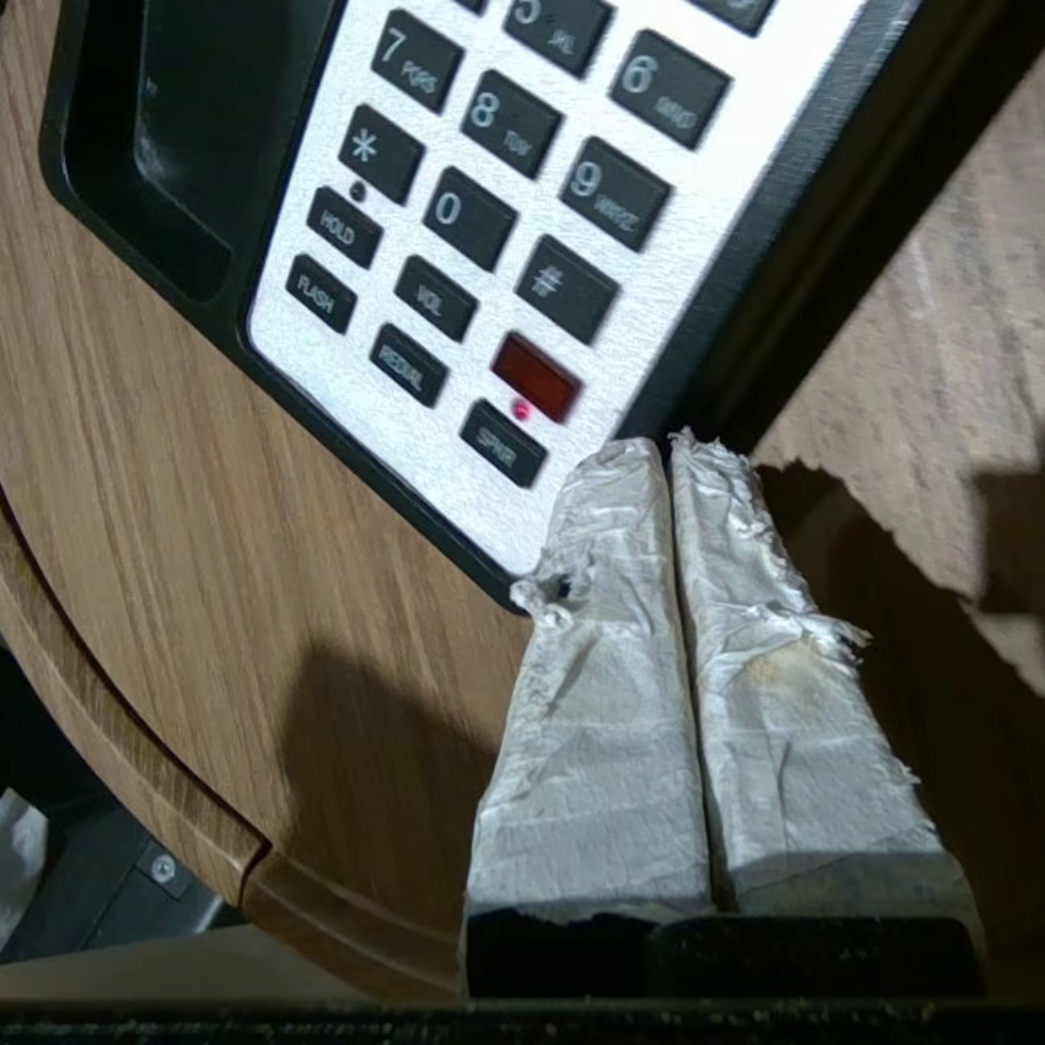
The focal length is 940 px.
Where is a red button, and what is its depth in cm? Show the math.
Position in the image: (524, 367)
Opposite edges: (501, 349), (571, 406)
Size in pixels = √((571 - 501)² + (406 - 349)²) = 90 px
Actual size ≈ 1.5 cm
Distance from the camera = focal length · actual size / size in pixels = 940 · 1.5 / 90 = 15.7 cm
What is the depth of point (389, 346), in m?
0.158
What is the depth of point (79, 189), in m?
0.192
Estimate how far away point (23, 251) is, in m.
0.246
